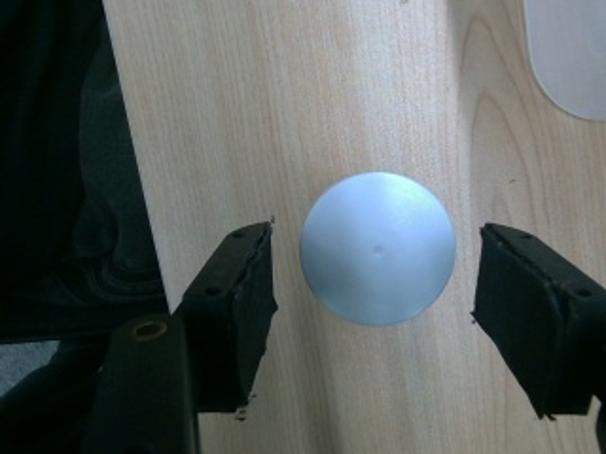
Depth reading at the round white cap at pixel column 379, row 248? (in m) 0.105
What's the straight distance from the point at column 44, row 157 over to the round white cap at pixel column 379, row 248? (in m) 0.206
How far off is the point at column 44, row 157 from whoever took this picture? (in m) 0.231
